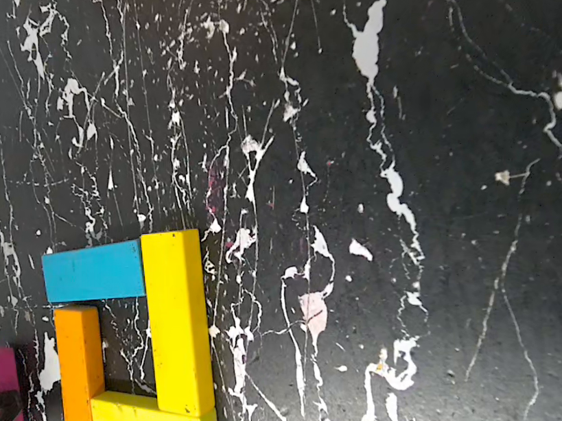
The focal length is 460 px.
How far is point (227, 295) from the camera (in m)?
0.239
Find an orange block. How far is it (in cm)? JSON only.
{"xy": [75, 319], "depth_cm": 28.6}
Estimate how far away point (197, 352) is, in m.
0.237
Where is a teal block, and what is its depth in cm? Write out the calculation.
Location: (94, 273)
Edge pixels: (90, 248), (96, 299)
Apparent size = sqrt((96 - 90)**2 + (299 - 248)**2) = 51 px
Real size ~ 2.9 cm
Distance = focal length * real size / apparent size = 460 * 2.9 / 51 = 26.2 cm
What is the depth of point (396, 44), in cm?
18.1
